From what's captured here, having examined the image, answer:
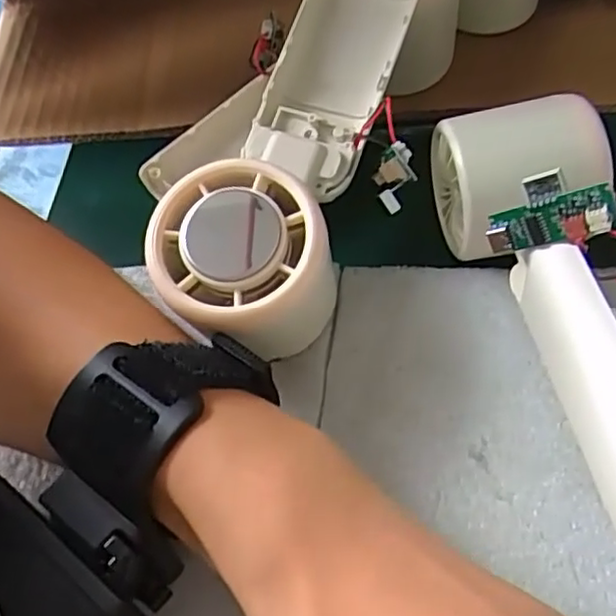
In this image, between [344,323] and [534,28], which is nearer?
[344,323]

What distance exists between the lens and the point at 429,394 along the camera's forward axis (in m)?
0.229

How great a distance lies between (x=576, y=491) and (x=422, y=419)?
0.054 m

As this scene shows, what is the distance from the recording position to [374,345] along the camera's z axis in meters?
0.242

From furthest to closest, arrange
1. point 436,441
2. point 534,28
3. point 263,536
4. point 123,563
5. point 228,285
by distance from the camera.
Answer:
point 534,28 > point 436,441 > point 228,285 > point 123,563 > point 263,536

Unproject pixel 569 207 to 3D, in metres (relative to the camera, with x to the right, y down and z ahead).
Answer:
(0.081, -0.031, 0.198)

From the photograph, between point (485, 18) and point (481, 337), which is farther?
point (485, 18)

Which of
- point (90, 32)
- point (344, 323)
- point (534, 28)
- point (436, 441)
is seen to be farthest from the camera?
point (90, 32)

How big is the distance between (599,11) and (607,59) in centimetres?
2.5

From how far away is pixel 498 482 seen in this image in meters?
0.212

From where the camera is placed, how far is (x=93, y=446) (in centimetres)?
17.0

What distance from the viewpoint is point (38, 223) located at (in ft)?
0.781

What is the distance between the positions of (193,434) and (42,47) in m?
0.284

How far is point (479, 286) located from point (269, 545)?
144 millimetres

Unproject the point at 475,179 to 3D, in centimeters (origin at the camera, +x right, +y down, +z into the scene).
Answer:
(6.2, -4.7, 23.8)

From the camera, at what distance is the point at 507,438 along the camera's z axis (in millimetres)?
219

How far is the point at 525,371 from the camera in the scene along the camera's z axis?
0.229 m

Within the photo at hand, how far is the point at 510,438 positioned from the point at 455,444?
1.9cm

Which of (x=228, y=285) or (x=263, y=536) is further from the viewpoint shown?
(x=228, y=285)

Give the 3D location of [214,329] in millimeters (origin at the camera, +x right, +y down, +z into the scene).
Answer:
(-28, 7, 197)

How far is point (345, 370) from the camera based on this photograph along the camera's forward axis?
237 mm

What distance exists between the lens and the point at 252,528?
0.147m
